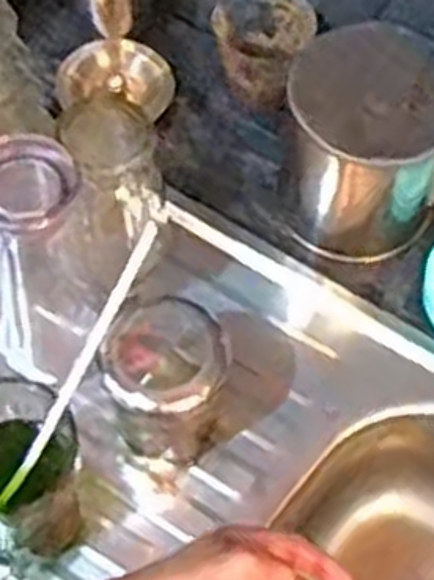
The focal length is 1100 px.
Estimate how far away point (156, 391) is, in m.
0.646
